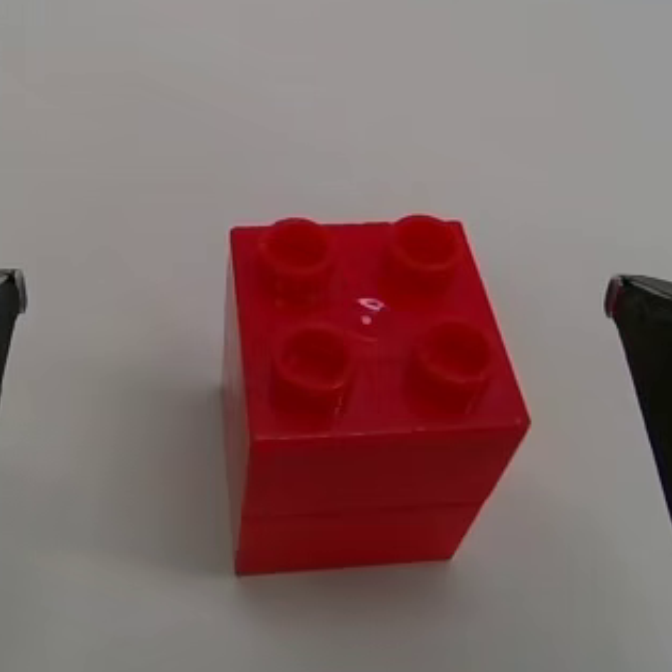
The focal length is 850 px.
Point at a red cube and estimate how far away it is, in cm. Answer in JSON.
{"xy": [372, 391], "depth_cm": 10.0}
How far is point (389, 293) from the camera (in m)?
0.111
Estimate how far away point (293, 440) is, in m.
0.096
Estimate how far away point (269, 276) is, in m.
0.108
